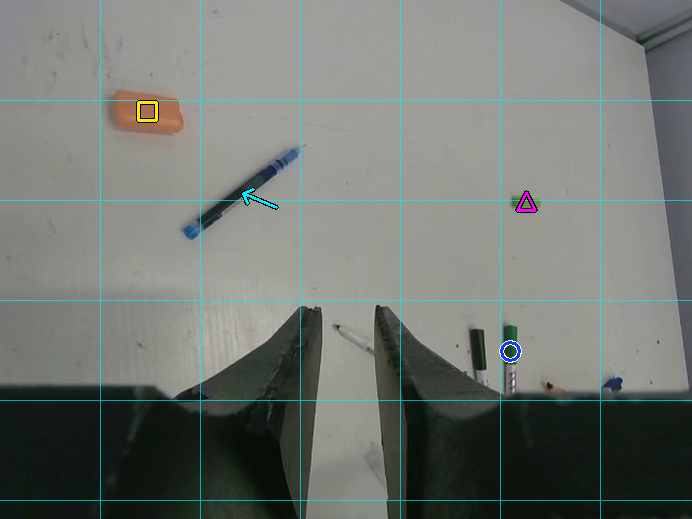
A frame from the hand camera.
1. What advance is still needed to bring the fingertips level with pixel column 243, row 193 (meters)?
0.159 m
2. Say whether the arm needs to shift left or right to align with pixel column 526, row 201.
Right
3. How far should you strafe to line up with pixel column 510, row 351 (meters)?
Right: 0.173 m
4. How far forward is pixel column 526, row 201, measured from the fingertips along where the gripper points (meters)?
0.293 m
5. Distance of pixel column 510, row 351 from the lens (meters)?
0.454 m
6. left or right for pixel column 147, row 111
Left
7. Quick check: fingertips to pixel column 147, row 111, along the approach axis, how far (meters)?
0.171 m
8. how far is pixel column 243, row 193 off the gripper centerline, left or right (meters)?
Left: 0.079 m
